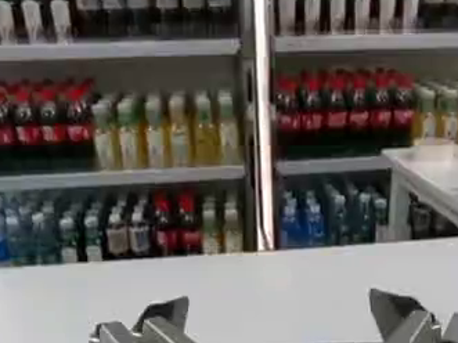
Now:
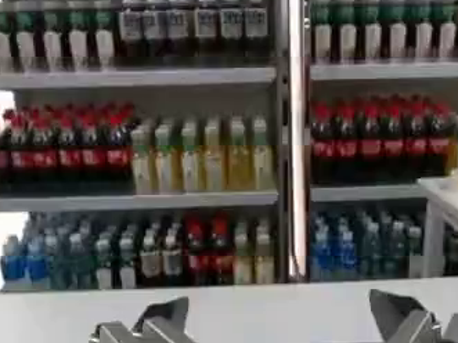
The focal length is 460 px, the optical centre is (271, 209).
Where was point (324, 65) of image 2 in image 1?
[288, 37]
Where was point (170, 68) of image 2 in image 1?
[131, 40]
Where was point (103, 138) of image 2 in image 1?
[62, 114]
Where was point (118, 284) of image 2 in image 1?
[84, 263]
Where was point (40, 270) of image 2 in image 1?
[2, 251]
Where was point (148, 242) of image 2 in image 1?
[114, 220]
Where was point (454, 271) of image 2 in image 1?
[418, 238]
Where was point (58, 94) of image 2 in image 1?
[13, 68]
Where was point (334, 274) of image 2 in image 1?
[302, 246]
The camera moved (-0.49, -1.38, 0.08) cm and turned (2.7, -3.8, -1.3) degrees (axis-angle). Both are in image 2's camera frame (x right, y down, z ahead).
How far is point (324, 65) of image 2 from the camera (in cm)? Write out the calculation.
Match in image 1: (288, 37)
Lens distortion: small
Without the rotation = (288, 37) rotated by (-2.7, 3.8, 1.3) degrees = (322, 61)
Disparity in y = 61 - 65 = -4 px, too small to triangulate
Depth ≈ 128.3 cm
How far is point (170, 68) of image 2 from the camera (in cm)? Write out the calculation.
Match in image 1: (131, 40)
Lens distortion: small
Without the rotation = (131, 40) rotated by (-2.7, 3.8, 1.3) degrees = (169, 64)
Disparity in y = 64 - 68 = -4 px, too small to triangulate
Depth ≈ 131.1 cm
